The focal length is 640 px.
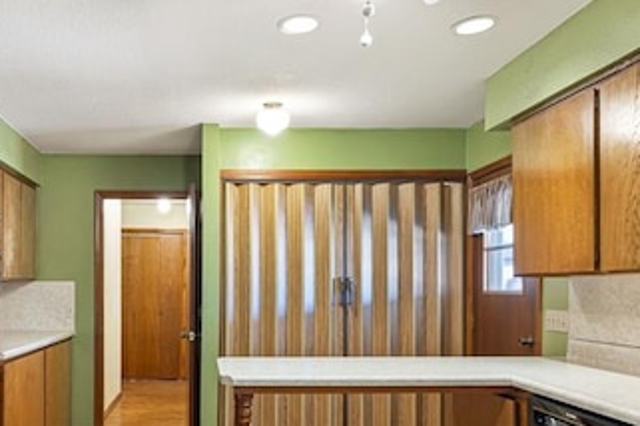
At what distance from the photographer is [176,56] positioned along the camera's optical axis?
10.2 feet

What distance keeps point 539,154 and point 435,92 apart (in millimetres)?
962

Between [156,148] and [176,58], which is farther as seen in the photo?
[156,148]

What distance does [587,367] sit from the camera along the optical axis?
3.13 metres

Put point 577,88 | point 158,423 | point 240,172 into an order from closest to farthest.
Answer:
point 577,88 → point 240,172 → point 158,423

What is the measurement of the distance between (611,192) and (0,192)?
346cm

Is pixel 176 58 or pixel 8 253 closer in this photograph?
pixel 176 58

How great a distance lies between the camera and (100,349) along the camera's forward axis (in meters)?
5.00

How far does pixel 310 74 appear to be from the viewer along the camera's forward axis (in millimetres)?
3522

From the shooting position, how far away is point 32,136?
4.47m

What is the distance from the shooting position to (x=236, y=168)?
4.55 m

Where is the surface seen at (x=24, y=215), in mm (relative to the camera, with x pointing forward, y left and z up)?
(4604, 2251, -6)

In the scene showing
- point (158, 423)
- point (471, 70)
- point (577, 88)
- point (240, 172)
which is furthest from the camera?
point (158, 423)

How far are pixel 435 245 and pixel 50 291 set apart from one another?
3.03 m

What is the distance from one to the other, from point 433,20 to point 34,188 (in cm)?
342

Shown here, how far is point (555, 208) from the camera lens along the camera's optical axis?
117 inches

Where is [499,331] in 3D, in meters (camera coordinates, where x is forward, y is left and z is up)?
(4.31, -1.12, -0.78)

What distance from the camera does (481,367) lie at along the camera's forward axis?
3041mm

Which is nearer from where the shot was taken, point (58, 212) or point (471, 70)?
point (471, 70)

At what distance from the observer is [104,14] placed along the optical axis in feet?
8.48

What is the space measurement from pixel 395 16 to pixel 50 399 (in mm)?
3312

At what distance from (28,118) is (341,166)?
2166mm

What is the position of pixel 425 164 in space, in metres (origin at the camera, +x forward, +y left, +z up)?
(4.80, -0.71, 0.32)
